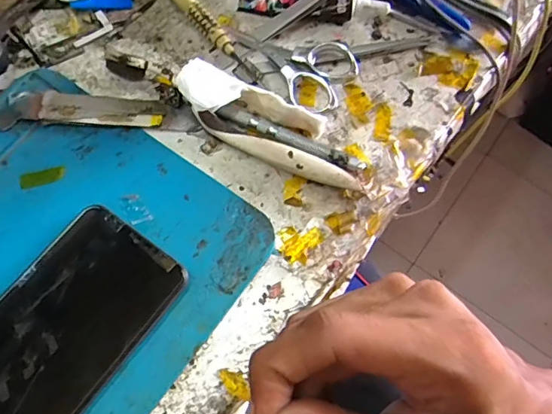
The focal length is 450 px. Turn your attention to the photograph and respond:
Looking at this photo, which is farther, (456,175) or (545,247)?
(456,175)

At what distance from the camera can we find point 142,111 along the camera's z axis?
28.8 cm

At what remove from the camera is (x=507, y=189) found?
1.28m

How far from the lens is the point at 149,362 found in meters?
0.23

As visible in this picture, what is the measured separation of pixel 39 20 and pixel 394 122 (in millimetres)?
249

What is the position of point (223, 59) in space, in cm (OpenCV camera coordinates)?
(-3.6, -9.8, 31.4)

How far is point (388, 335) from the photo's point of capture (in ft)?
0.43

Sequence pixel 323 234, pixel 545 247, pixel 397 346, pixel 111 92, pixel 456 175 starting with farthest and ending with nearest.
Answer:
pixel 456 175, pixel 545 247, pixel 111 92, pixel 323 234, pixel 397 346

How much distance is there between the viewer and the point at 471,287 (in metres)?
1.23

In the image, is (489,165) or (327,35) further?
(489,165)

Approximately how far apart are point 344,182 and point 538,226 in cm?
116.3

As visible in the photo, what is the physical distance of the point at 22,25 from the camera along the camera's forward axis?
310 mm

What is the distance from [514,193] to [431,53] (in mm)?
1089

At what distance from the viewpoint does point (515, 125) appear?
1.35m

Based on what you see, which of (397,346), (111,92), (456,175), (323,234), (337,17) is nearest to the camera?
(397,346)

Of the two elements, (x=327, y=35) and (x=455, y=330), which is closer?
(x=455, y=330)

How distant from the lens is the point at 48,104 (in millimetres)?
282

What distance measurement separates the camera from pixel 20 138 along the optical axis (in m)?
0.28

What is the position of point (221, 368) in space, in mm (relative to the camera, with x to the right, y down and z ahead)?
(-29, 85, 233)

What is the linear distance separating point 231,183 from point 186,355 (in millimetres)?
104

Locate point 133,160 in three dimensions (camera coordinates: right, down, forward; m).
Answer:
(-0.087, -0.028, 0.278)

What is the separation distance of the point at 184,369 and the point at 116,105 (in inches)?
6.58

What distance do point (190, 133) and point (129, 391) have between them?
0.16 meters
